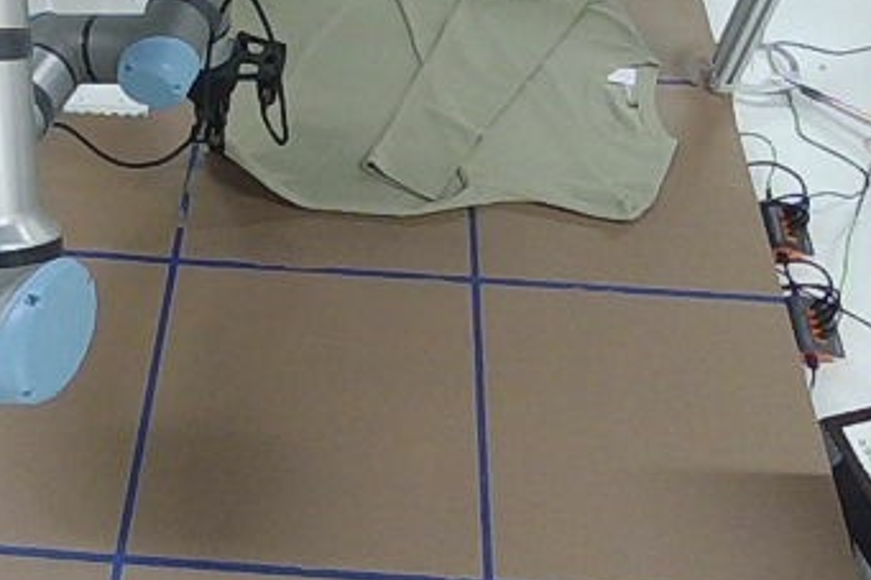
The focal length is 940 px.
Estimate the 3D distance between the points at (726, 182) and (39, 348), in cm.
103.9
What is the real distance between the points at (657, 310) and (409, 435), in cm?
37.9
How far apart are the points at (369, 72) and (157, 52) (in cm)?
57.4
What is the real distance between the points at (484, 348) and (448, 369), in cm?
5.7
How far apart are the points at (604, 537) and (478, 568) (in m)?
0.145
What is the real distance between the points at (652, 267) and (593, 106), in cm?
29.5
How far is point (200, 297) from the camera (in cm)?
122.1
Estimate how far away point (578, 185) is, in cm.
131.2
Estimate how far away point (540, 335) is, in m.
1.189
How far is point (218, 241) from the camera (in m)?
1.271
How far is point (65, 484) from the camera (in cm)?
107.2
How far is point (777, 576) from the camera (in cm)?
101.3
